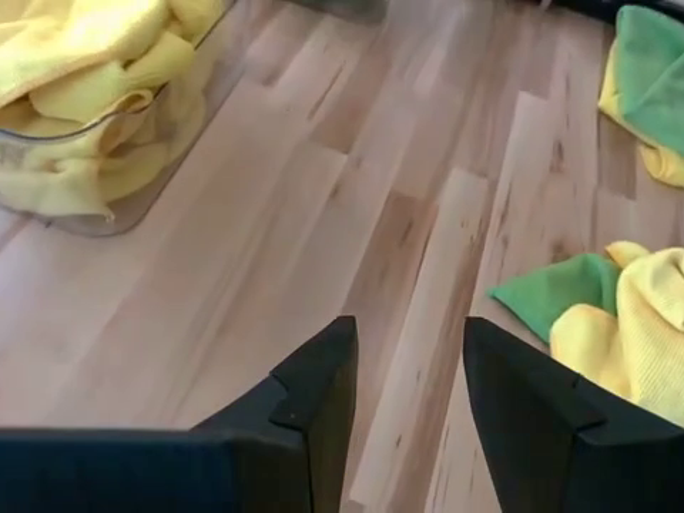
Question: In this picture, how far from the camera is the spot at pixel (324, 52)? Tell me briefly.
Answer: From the viewpoint of this photo, the spot at pixel (324, 52) is 0.472 m away.

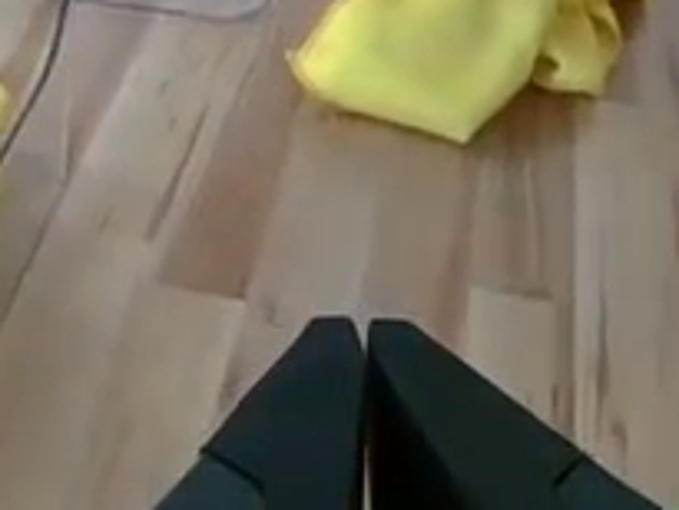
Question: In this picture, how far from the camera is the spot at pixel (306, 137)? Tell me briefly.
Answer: From the viewpoint of this photo, the spot at pixel (306, 137) is 0.513 m away.

